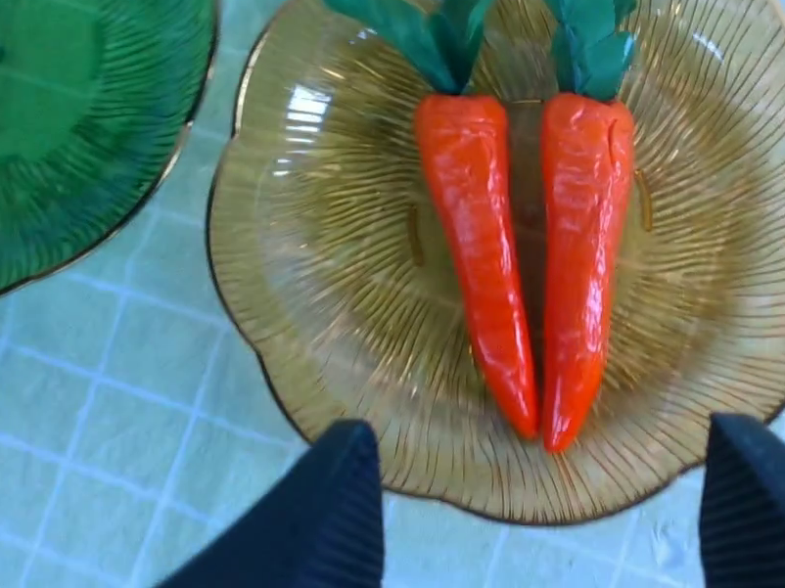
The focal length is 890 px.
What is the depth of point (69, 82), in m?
0.400
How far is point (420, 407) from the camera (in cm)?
36.4
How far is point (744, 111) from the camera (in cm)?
35.8
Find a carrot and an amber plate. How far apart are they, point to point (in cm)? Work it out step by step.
Carrot: pixel (587, 119), depth ≈ 33.6 cm
Amber plate: pixel (326, 248), depth ≈ 37.3 cm
Difference in the image plane ≈ 11.7 cm
Depth difference = 37.3 - 33.6 = 3.7 cm
Distance = √(difference in the image plane² + depth difference²) = √(11.7² + 3.7²) = 12.3 cm
